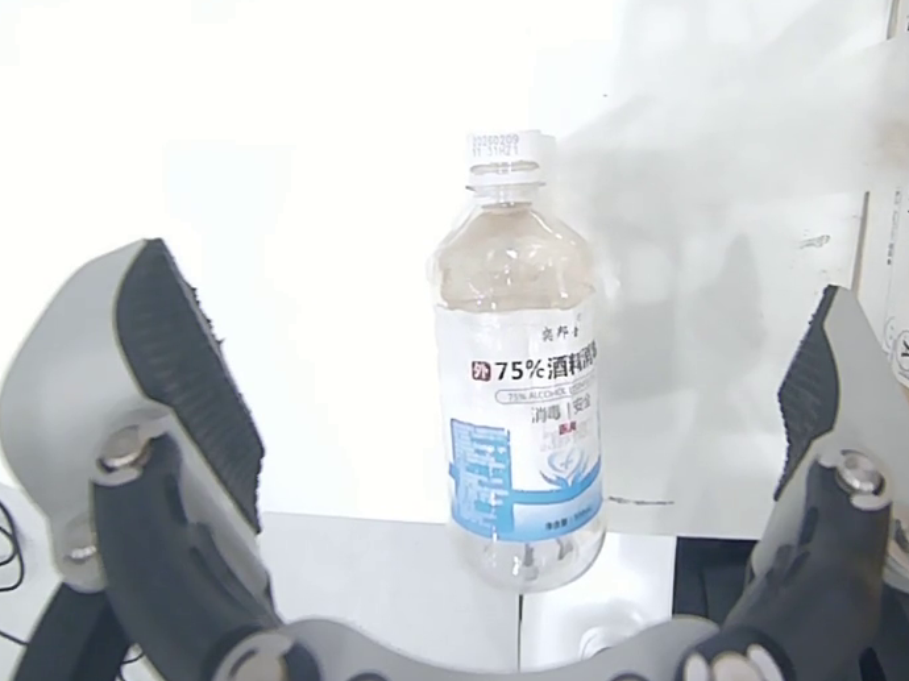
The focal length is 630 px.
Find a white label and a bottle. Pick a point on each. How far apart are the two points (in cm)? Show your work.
White label: at (519, 378), depth ≈ 21.5 cm
Bottle: at (513, 277), depth ≈ 21.5 cm
Gap in the image plane ≈ 3.5 cm
Depth gap = 21.5 − 21.5 = 0.0 cm
Total distance = √(gap in the image plane² + depth gap²) = √(3.5² + 0.0²) = 3.5 cm
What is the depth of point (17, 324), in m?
0.303
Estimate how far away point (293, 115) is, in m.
0.275
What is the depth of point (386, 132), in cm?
27.5
